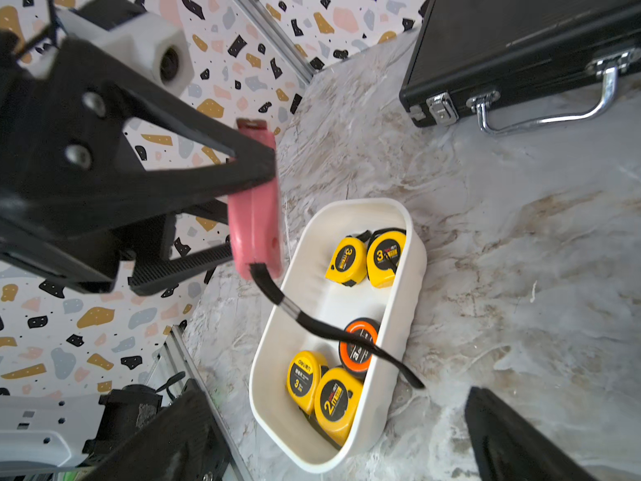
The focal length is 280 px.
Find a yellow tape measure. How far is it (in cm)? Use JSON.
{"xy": [386, 244], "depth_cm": 31.3}
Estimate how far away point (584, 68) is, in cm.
25.0
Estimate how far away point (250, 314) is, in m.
0.49
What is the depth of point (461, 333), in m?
0.25
